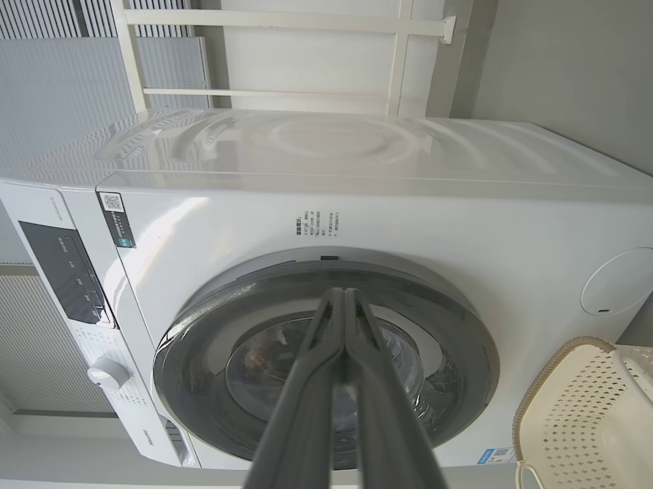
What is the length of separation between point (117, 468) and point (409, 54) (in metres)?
1.966

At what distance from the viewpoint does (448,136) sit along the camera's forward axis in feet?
1.726

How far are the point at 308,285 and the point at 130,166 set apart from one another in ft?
0.805

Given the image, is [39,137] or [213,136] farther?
[39,137]

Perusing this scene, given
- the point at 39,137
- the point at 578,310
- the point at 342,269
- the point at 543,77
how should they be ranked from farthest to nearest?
the point at 39,137
the point at 543,77
the point at 578,310
the point at 342,269

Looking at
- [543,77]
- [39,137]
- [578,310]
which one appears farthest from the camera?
[39,137]

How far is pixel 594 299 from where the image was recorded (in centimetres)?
39.1

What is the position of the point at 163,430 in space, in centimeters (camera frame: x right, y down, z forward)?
(-27.0, 31.0, 55.5)

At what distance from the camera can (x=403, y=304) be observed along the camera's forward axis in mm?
349

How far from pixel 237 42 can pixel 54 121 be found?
23.85 inches

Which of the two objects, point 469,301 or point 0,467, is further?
point 0,467

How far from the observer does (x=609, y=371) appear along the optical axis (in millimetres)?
404

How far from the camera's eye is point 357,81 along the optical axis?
1001 mm

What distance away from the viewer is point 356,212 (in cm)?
33.9

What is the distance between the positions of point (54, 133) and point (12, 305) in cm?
76.4

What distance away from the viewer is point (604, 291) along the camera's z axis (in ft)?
1.260

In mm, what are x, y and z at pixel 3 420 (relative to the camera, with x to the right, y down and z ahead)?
(-1524, 834, 1528)

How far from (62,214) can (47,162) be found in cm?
8.6

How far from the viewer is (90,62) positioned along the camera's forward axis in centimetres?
92.0

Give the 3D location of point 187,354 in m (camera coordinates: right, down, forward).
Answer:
(-0.167, 0.133, 0.406)

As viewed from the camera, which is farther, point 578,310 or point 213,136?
point 213,136

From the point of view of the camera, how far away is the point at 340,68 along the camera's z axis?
983mm

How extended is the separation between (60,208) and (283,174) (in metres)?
0.234
